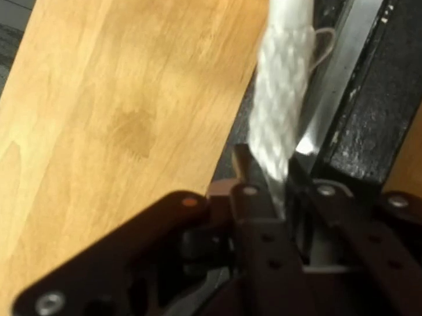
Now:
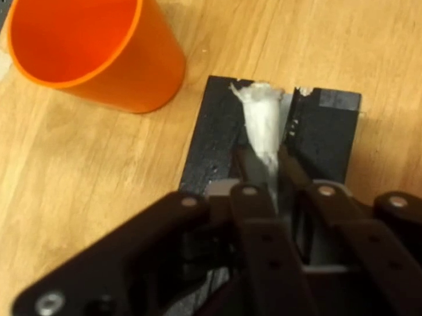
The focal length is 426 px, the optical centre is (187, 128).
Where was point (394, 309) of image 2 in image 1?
on the gripper
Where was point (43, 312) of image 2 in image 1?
on the gripper
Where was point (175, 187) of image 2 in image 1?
[250, 64]
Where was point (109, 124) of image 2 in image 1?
out of view
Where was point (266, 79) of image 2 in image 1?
out of view
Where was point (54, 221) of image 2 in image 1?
[128, 86]
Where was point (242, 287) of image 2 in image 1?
on the gripper
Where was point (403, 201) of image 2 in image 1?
on the gripper
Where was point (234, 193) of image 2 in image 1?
on the gripper
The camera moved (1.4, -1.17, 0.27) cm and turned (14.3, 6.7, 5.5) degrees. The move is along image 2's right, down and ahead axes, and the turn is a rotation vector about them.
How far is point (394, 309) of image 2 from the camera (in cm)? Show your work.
Same point in image 1: it moves with the camera, so can't triangulate
Depth by eye ≈ 7.5 cm
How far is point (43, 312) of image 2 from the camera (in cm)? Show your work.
Same point in image 1: it moves with the camera, so can't triangulate
Depth by eye ≈ 8.1 cm
